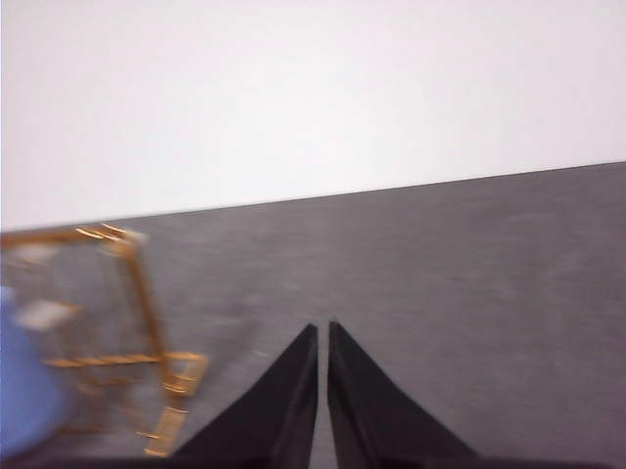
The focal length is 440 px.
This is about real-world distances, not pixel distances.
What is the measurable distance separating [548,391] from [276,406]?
332 mm

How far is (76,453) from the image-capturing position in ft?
1.142

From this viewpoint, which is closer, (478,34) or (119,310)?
(119,310)

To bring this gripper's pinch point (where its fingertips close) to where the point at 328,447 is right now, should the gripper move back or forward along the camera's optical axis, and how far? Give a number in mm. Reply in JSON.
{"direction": "forward", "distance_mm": 202}

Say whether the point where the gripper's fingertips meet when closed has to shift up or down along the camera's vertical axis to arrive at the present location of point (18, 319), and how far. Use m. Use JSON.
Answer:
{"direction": "down", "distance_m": 0.031}

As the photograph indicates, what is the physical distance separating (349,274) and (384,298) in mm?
67

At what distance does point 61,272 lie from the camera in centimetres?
65.0

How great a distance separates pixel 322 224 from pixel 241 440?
598mm

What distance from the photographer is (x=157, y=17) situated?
0.667m

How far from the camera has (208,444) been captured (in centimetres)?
6.9

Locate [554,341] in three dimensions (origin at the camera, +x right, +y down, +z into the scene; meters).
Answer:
(0.203, 0.095, 0.387)

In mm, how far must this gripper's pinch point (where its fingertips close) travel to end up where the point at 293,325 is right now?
344

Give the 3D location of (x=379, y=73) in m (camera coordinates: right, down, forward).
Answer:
(0.089, -0.244, 0.674)

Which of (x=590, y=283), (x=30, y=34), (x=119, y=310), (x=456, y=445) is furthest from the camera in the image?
(x=30, y=34)

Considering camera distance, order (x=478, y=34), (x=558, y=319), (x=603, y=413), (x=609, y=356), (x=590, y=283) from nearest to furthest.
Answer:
(x=603, y=413) < (x=609, y=356) < (x=558, y=319) < (x=590, y=283) < (x=478, y=34)

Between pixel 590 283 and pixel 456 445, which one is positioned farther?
pixel 590 283

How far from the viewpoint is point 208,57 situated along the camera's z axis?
2.253ft

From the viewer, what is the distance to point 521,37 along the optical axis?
2.085 feet

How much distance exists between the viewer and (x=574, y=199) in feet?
2.027

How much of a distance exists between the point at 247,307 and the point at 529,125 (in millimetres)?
512

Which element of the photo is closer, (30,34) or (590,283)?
(590,283)

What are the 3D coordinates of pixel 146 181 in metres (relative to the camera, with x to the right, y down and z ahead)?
(-0.312, -0.093, 0.791)

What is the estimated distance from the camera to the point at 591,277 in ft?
1.499

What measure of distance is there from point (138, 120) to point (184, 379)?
0.499 m

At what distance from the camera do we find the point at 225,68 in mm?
692

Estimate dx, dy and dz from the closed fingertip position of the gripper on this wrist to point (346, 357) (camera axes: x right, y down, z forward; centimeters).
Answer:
(0.5, -0.2, -2.4)

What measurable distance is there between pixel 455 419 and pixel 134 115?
2.198ft
